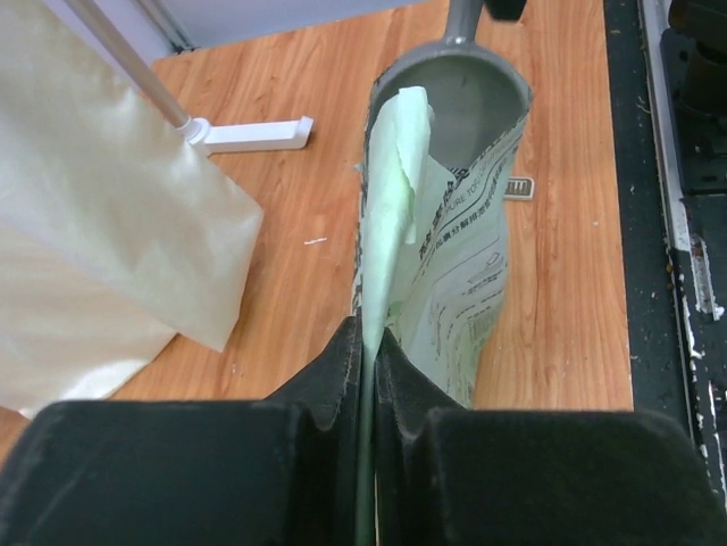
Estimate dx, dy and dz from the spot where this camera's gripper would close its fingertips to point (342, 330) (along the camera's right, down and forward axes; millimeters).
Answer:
(-8, -2, -16)

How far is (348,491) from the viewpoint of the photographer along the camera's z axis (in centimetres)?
6.1

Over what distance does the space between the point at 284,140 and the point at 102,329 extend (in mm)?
293

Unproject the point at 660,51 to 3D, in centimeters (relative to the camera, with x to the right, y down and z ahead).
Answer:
(29.7, -23.0, 44.8)

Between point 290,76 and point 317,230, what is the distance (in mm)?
279

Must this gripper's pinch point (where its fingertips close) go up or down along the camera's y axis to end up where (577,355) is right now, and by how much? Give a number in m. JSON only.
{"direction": "down", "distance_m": 0.043}

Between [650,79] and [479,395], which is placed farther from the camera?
[650,79]

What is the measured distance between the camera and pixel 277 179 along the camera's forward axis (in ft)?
1.789

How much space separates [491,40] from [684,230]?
32.0 centimetres

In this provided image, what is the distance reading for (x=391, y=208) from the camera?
124 millimetres

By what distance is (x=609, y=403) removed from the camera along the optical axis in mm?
326

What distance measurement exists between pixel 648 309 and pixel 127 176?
16.43 inches

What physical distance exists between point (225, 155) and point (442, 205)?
487mm

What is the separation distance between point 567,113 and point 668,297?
0.689 feet

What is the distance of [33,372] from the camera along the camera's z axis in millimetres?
431

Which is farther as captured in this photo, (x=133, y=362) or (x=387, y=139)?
(x=133, y=362)

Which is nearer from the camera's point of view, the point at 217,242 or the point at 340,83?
the point at 217,242

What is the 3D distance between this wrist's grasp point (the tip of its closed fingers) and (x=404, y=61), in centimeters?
12.9

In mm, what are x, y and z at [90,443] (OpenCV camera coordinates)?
(-20, 12, 32)

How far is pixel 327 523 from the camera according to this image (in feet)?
0.197

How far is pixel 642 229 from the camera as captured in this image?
39.5 cm

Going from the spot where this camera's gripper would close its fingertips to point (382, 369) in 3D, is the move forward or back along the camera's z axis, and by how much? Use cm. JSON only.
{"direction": "back", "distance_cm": 4.9}

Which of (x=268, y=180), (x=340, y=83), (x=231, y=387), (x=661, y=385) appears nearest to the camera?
(x=661, y=385)

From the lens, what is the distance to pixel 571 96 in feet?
1.503

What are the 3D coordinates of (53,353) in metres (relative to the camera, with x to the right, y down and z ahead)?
(-0.305, 0.073, 0.423)

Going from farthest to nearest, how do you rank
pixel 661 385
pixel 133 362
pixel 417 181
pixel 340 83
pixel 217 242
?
pixel 340 83, pixel 133 362, pixel 217 242, pixel 661 385, pixel 417 181

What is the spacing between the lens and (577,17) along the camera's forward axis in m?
0.503
